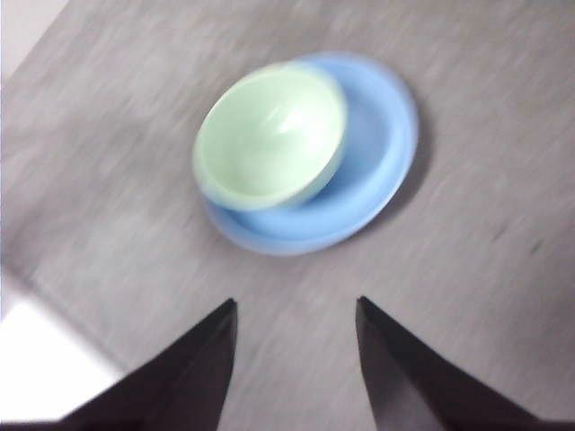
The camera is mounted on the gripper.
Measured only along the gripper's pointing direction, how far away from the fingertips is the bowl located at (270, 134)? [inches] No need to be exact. Something like 12 inches.
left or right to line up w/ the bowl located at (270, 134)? For the bowl located at (270, 134), it's left.
